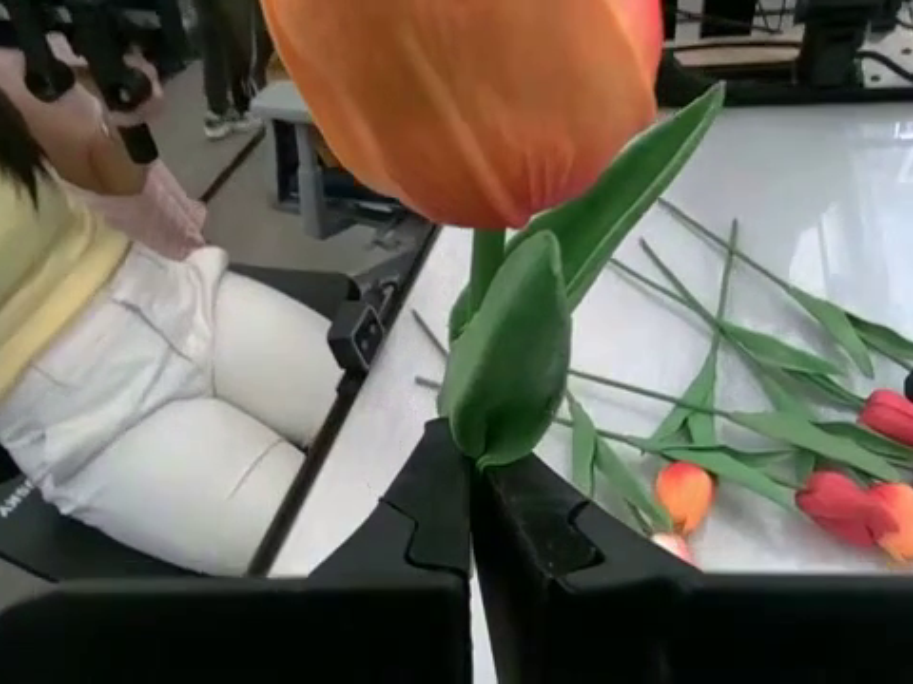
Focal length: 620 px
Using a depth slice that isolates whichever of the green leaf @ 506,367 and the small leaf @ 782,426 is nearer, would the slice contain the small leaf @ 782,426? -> no
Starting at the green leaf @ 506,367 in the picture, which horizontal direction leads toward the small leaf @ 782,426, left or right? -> right
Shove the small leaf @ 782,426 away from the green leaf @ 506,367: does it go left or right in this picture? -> right
